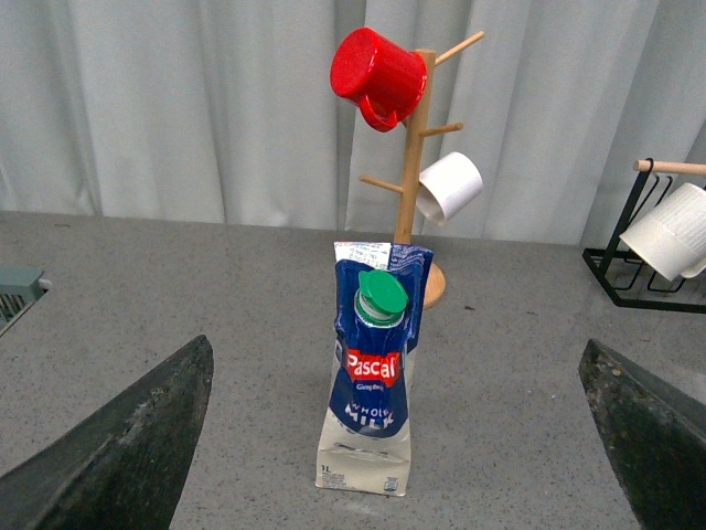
**Question:** From the tips of the fingers, how far forward along the approach axis is the cup near (381,76)?
**Answer:** 36.1 cm.

